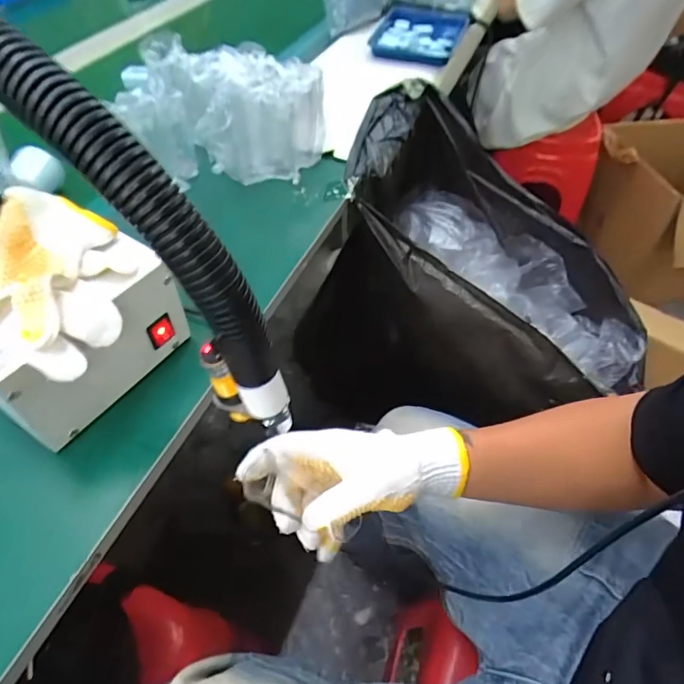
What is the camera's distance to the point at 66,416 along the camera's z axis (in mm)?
388

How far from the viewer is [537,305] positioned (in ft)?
2.918

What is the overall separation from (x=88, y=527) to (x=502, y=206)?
0.759 metres

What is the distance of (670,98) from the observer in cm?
173.4

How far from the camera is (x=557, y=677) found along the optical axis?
38.5cm

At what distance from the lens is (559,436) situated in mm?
430

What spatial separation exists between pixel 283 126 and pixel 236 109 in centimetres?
6.2

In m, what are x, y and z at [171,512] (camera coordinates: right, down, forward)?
(-0.378, 0.378, 1.043)

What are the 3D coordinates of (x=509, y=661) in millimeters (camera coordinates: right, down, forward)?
(149, 283, 422)

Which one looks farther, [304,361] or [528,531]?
[304,361]

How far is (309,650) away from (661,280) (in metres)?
1.399

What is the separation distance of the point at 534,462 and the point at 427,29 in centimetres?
100.5

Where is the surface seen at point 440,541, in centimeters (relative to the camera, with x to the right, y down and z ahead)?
(11.1, 22.5, 53.7)

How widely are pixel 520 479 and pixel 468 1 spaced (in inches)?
48.30

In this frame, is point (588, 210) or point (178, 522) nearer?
point (178, 522)

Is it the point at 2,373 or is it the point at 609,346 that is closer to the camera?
the point at 2,373

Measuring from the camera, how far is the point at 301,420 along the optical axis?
118.4 centimetres

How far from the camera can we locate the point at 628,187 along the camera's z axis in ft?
4.757

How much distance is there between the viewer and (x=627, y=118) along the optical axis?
169.3 centimetres

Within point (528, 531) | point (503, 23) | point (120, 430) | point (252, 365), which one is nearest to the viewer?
point (252, 365)

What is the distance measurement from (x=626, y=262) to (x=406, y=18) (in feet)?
2.822

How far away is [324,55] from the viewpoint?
1.001 metres

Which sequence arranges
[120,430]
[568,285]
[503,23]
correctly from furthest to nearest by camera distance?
[503,23], [568,285], [120,430]
